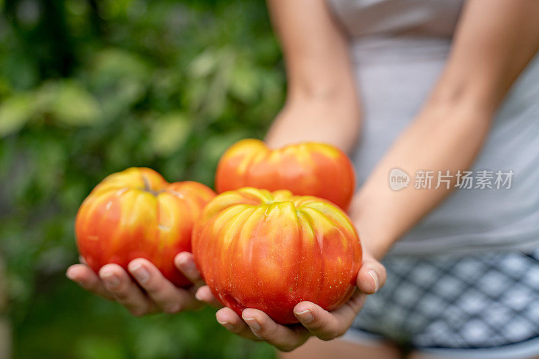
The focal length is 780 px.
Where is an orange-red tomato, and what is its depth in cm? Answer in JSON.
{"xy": [275, 252], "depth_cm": 51.9}
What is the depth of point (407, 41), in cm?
69.9
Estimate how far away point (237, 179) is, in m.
0.63
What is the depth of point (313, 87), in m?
0.74
